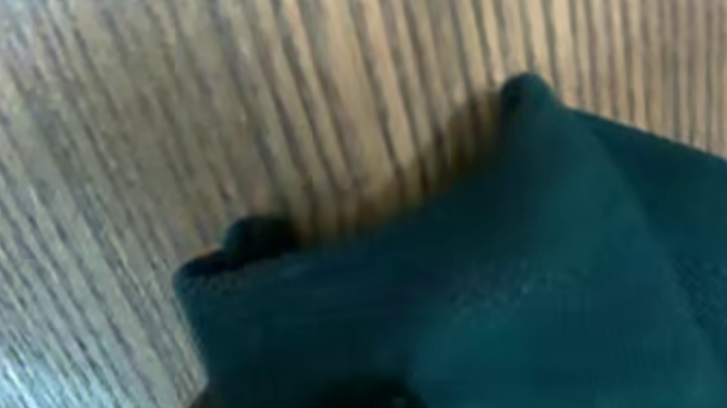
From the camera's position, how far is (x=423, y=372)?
0.096m

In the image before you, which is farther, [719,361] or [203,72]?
[719,361]

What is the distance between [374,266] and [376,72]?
0.081ft

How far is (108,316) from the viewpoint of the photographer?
0.290ft

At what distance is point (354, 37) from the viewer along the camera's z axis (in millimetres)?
83

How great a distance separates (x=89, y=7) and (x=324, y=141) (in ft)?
0.104

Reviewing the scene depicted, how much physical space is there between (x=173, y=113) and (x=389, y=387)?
4.5cm

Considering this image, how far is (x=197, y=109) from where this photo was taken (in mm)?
81

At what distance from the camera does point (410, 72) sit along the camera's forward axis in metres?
0.087

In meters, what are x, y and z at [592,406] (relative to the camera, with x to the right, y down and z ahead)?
(0.034, 0.031, 0.111)

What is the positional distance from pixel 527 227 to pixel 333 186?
0.026 m

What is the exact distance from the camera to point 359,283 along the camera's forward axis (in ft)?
0.296

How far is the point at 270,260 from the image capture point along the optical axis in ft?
0.295

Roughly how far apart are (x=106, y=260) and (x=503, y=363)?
0.056 m

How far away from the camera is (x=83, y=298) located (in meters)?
0.086

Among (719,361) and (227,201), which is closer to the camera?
(227,201)

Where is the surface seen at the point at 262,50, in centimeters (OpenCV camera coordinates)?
(-1.2, -1.8, 8.1)

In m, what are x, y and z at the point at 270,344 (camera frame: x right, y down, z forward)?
(-0.012, 0.017, 0.088)

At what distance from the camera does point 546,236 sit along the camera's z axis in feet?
0.310

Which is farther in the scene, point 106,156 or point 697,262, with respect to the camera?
point 697,262
